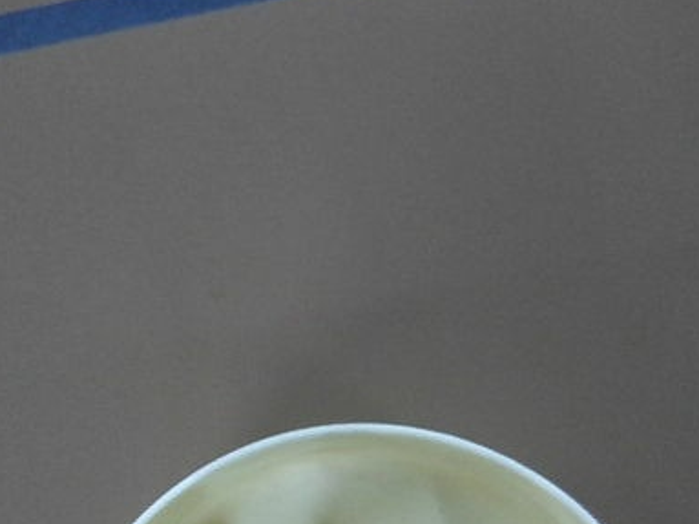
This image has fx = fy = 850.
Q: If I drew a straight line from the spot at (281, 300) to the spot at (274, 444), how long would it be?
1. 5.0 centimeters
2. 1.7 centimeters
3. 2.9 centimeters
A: 1
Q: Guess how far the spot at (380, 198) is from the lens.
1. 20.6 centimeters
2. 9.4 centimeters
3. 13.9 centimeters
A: 1
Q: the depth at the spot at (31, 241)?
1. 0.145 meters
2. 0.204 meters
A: 2
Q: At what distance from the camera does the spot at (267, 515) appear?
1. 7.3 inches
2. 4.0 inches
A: 1
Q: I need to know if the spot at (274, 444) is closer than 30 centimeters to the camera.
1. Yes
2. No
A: 1
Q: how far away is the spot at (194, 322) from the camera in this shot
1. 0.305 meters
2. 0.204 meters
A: 2
